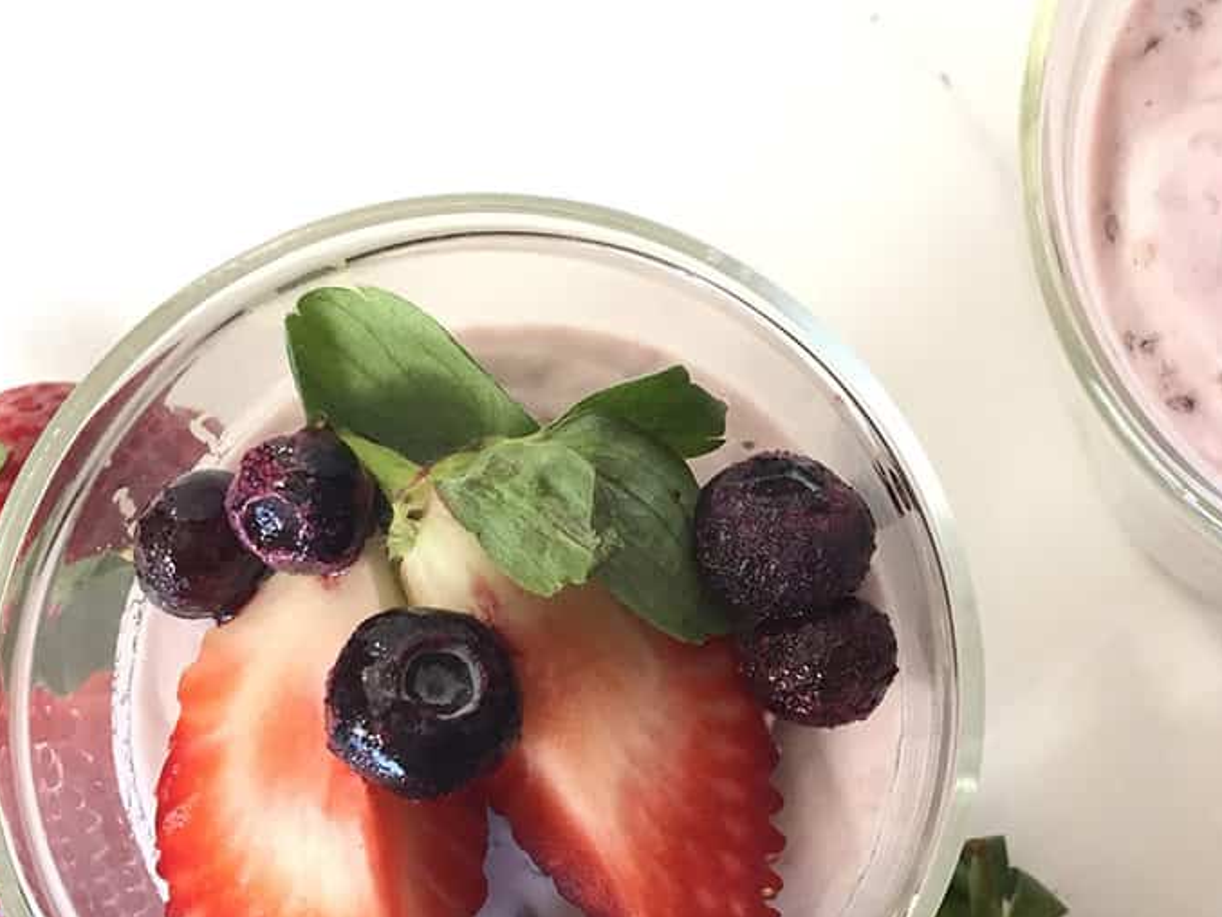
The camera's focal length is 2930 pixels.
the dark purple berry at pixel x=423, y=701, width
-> 1.4 cm.
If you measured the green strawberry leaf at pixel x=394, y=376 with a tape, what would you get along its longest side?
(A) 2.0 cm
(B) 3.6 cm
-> A
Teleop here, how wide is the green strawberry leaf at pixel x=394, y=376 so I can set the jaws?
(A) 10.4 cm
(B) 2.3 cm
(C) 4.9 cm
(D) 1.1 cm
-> D
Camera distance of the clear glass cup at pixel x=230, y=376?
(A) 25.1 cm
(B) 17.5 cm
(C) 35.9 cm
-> A
